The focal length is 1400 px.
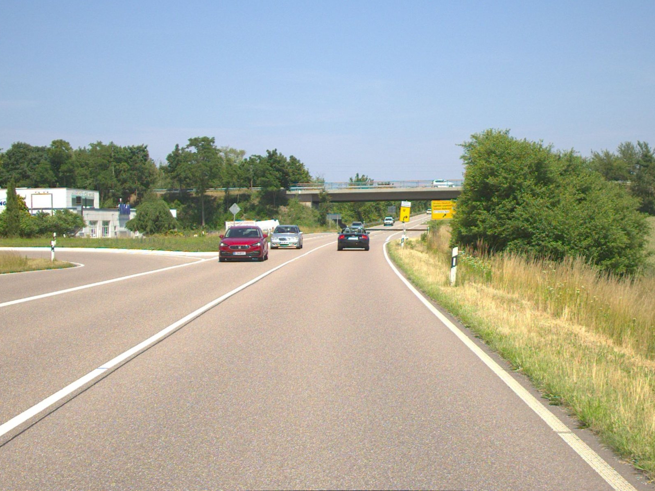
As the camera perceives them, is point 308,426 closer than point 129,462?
No

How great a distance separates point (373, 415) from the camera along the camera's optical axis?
442 inches

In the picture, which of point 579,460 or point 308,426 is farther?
point 308,426

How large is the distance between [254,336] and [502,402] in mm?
7092

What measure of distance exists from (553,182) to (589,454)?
1803 inches

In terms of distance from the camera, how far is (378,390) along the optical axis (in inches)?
497

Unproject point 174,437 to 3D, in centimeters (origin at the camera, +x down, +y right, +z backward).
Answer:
(135, -109, -998)

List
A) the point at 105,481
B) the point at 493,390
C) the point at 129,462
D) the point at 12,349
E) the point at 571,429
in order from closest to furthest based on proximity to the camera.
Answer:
the point at 105,481, the point at 129,462, the point at 571,429, the point at 493,390, the point at 12,349

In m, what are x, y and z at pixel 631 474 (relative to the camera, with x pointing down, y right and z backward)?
(1.38, 1.84, -8.47)

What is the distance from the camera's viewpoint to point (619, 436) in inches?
380

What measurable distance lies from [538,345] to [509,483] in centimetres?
832

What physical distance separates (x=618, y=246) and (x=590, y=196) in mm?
3000

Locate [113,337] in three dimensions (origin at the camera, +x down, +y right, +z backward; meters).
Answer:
(1.19, -2.80, -18.41)

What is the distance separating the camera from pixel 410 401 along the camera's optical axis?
39.1 ft

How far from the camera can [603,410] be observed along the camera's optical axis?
1060 centimetres

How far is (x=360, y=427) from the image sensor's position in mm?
10401

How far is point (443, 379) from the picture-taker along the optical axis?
13.6 metres

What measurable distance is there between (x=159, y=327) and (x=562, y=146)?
36.8m

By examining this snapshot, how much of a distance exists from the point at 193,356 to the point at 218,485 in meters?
7.70

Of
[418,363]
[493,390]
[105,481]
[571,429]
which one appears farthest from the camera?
[418,363]

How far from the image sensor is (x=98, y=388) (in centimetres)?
1284

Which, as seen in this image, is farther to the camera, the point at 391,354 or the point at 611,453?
the point at 391,354

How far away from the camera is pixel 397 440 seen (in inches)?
387
